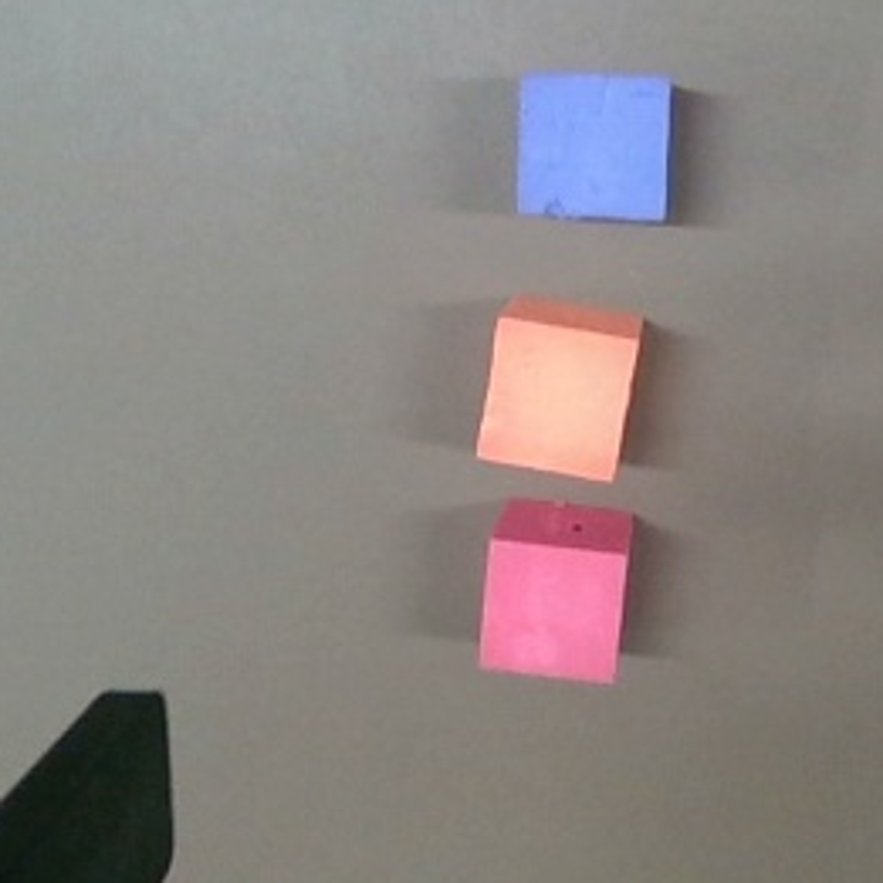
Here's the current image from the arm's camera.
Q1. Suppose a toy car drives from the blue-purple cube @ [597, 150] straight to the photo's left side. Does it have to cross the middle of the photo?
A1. yes

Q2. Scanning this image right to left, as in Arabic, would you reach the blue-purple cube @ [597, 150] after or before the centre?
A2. before

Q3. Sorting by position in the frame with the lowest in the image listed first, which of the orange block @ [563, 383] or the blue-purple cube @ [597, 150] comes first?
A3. the orange block

